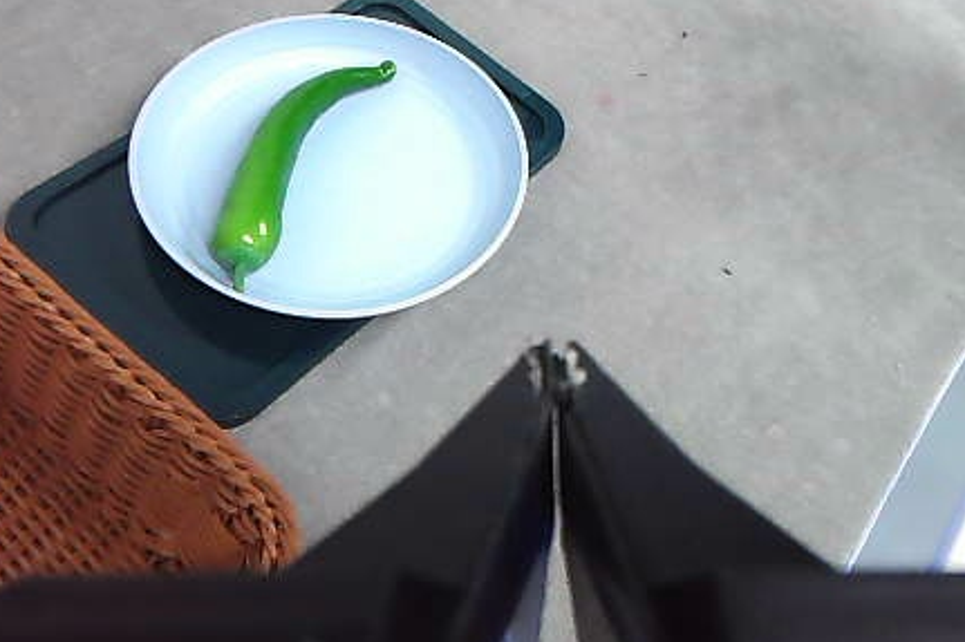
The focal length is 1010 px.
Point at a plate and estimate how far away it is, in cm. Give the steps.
Location: (408, 182)
Endpoints: (128, 165), (527, 165)
Span in the image = 527 - 128 = 399 px
Actual span ≈ 20.4 cm
Depth = focal length * actual span / span in the image = 1010 * 20.4 / 399 = 51.6 cm
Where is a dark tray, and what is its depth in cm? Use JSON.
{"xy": [233, 354], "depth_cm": 47.9}
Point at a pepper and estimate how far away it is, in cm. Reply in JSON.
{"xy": [249, 227], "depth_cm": 49.8}
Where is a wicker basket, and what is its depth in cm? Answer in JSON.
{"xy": [75, 461], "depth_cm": 42.4}
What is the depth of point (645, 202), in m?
0.59
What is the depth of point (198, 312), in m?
0.49
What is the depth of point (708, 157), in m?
0.62
